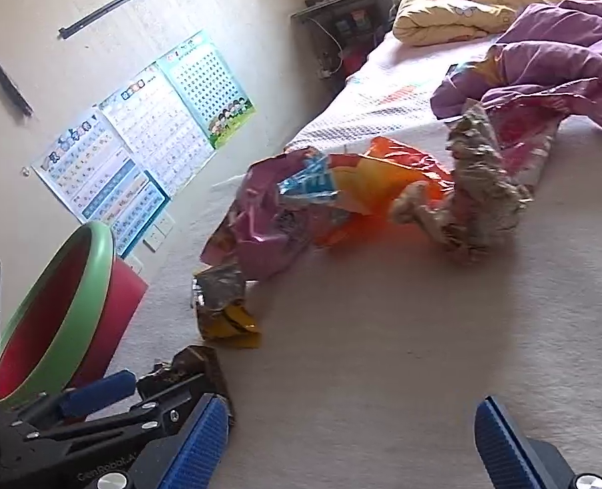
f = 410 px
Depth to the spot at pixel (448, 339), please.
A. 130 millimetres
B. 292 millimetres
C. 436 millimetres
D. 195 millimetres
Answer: D
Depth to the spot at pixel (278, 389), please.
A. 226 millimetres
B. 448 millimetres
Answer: A
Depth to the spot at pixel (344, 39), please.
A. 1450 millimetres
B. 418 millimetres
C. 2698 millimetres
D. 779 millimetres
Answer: C
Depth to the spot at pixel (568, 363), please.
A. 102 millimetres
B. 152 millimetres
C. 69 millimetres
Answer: B
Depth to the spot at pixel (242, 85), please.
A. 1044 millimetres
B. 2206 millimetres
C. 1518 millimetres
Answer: B
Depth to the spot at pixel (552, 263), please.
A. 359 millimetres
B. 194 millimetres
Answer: B
